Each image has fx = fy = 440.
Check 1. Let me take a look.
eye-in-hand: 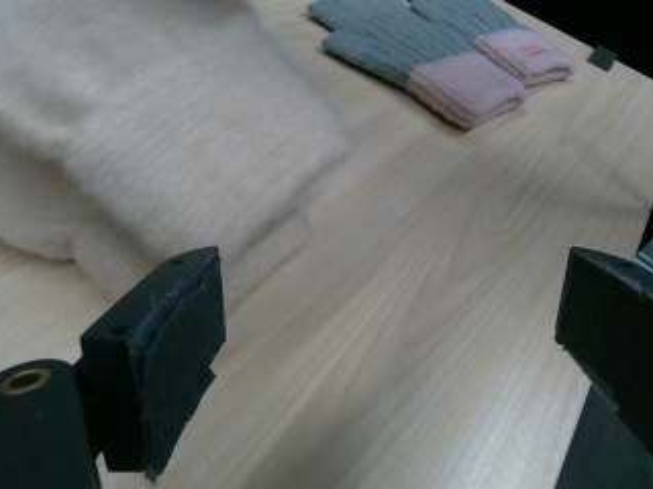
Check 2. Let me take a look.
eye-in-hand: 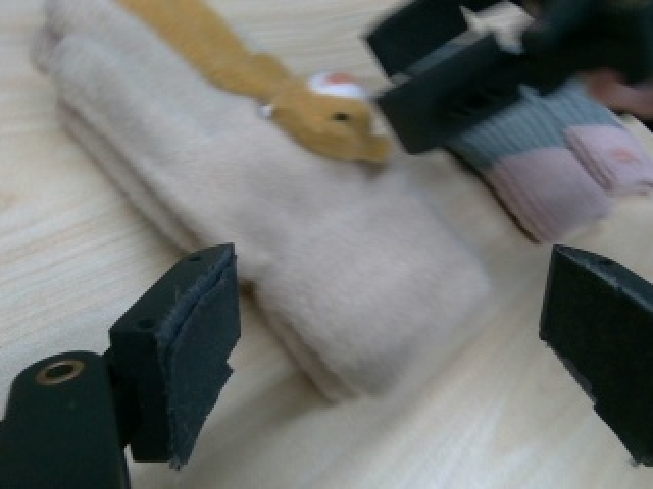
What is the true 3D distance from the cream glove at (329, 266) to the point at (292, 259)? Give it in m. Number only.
0.012
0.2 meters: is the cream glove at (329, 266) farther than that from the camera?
No.
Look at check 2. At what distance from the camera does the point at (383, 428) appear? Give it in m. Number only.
0.152
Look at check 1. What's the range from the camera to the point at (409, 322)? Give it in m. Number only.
0.175
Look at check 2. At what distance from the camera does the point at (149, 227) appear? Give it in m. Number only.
0.165
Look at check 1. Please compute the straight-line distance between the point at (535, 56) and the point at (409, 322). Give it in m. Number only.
0.260
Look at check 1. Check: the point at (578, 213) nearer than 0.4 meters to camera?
Yes.
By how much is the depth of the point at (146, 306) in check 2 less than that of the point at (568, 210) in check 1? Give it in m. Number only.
0.166
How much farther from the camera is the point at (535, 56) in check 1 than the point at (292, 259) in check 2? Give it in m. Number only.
0.180
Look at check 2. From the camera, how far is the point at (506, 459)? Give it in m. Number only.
0.161
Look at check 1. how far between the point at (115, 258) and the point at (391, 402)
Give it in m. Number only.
0.108
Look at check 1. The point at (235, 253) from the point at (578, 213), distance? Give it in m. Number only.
0.191
